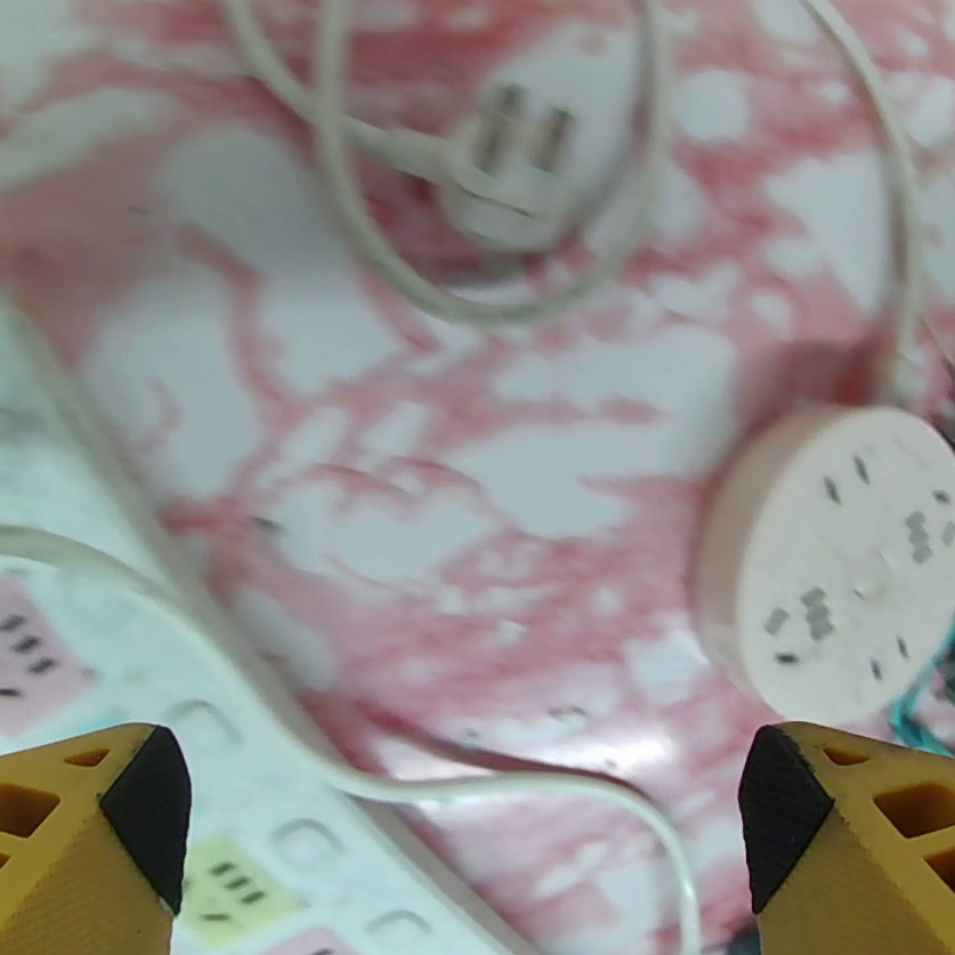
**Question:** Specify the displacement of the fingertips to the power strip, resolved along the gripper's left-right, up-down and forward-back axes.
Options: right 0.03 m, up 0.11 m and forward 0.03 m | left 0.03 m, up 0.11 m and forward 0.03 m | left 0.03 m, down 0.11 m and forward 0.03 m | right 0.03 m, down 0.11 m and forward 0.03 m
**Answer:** left 0.03 m, down 0.11 m and forward 0.03 m

